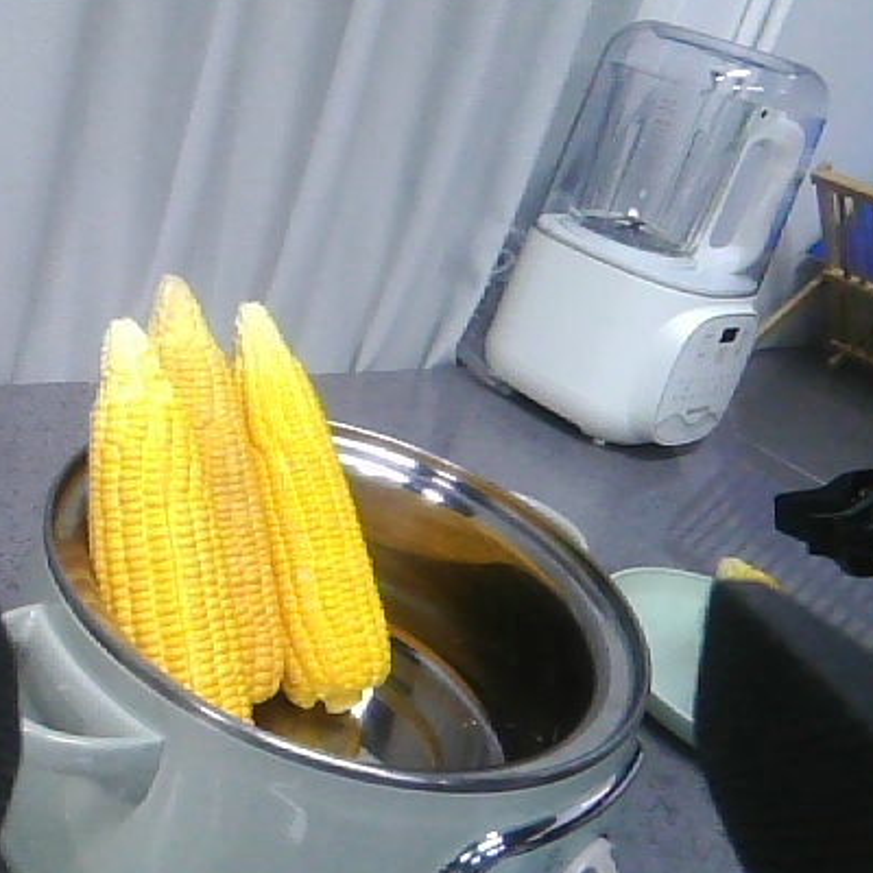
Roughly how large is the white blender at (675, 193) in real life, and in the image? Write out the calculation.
True size ≈ 35.3 cm
Opposite edges: (584, 430), (734, 44)
Size in pixels = √((734 − 584)² + (430 − 44)²) = 414 px
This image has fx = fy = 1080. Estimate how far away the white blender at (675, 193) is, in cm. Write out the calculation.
Distance = focal length × true size / size in pixels = 1080 × 35.3 / 414 = 92.1 cm
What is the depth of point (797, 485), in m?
1.097
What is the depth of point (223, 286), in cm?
86.0
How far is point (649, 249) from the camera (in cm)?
99.8
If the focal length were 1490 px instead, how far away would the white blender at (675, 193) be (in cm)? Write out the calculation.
Distance = focal length × true size / size in pixels = 1490 × 35.3 / 414 = 127.0 cm
